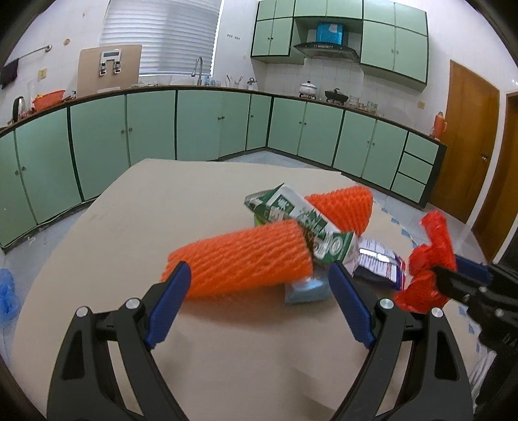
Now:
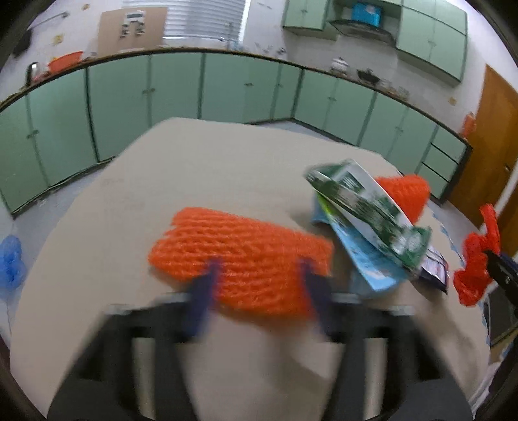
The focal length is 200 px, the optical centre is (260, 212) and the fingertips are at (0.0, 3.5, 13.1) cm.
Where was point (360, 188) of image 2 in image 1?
[291, 207]
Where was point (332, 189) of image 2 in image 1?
[265, 211]
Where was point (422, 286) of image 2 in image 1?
[375, 288]
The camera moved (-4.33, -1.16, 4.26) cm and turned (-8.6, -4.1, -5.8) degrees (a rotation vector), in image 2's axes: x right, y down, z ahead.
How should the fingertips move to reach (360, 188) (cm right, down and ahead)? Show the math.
In image 1: (291, 207)
Lens distortion: too large to triangulate
Depth by eye ≈ 16.5 cm
Right of the camera ≈ 9.1 cm
Down from the camera ≈ -2.1 cm
Offset = (right, down, depth) − fingertips = (9.1, -2.1, 16.5) − (0.0, 3.5, 13.1) = (9.1, -5.6, 3.4) cm
Between the fingers? no
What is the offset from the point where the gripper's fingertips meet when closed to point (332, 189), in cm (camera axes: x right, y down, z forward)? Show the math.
In image 1: (265, 211)
Lens distortion: too large to triangulate
Depth by eye ≈ 17.2 cm
Right of the camera ≈ 6.6 cm
Down from the camera ≈ -2.1 cm
Offset = (right, down, depth) − fingertips = (6.6, -2.1, 17.2) − (0.0, 3.5, 13.1) = (6.6, -5.6, 4.1) cm
Between the fingers? no
